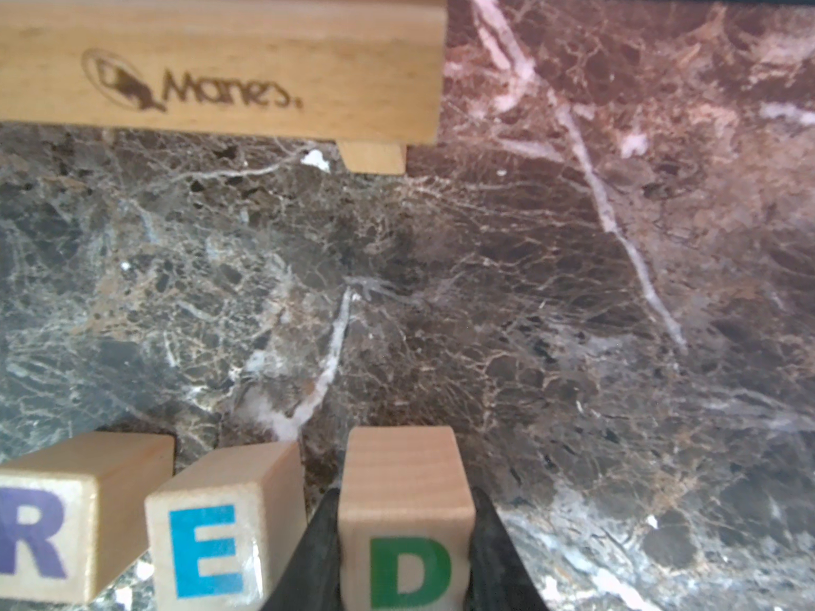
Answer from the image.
[request] Report the horizontal and vertical correction that brings the gripper in line with the wooden stand @ (173, 54). (Unit: inches)
[reply] I'd say 1.5 inches to the left and 3.8 inches up.
[request] How far forward of the tool tip is the wooden stand @ (173, 54), along the tool axis, in inches?
[reply] Around 0.2 inches to go.
[request] The gripper needs to line up with the green letter @ (391, 548); what side-to-side move does that take, in inches?
[reply] It's 0.1 inches to the left.
[request] How close are the fingertips to the light-wood letter block @ (404, 520), distance-wise, in inches?
[reply] Close to 0.8 inches.
